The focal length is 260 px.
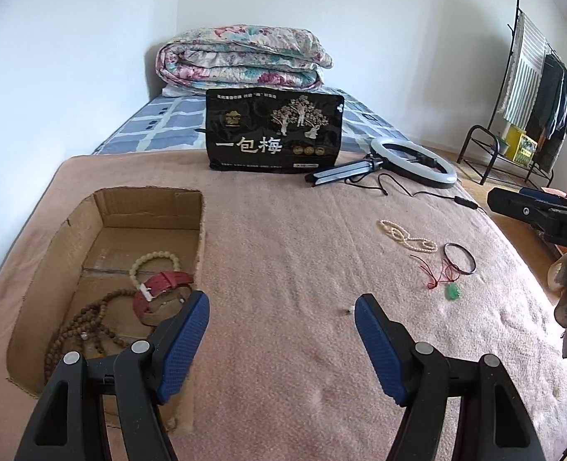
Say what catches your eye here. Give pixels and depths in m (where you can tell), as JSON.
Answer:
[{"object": "red watch", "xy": [161, 290], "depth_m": 0.187}, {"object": "pale bead bracelet", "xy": [155, 259]}, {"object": "cardboard box", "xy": [146, 201], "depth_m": 0.289}]

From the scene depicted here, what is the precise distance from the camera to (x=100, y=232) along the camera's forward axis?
0.939ft

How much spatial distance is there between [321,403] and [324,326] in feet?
0.270

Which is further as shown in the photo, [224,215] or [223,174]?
[223,174]

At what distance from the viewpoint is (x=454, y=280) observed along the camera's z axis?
11.90 inches

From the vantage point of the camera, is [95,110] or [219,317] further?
[95,110]

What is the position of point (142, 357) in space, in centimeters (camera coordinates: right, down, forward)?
(-4.5, 4.0, 6.5)

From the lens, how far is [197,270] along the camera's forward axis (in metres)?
0.206

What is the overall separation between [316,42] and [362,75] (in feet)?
2.277

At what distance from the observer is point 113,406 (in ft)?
0.473

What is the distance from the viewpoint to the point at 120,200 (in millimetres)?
282

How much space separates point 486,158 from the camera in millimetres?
1783

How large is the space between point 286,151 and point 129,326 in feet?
1.173

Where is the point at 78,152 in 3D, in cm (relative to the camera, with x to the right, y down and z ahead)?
(-49.6, -18.9, 45.0)

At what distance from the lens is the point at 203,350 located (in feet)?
0.689

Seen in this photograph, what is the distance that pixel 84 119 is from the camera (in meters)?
0.451

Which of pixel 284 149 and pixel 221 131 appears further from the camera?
pixel 284 149

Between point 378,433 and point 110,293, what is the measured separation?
0.984 ft
